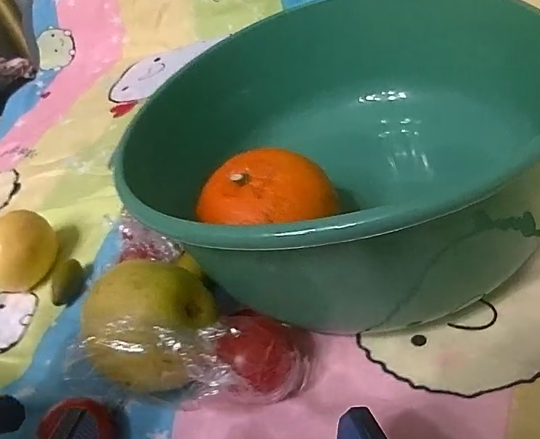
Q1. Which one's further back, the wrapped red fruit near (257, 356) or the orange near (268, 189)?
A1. the orange

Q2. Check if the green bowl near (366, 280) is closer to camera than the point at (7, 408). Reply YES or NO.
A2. YES

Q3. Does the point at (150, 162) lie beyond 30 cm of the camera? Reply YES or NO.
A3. NO

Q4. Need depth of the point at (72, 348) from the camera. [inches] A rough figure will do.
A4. 8 in

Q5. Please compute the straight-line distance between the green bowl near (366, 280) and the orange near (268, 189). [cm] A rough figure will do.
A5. 7 cm

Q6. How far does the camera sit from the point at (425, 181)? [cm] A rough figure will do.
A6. 22 cm

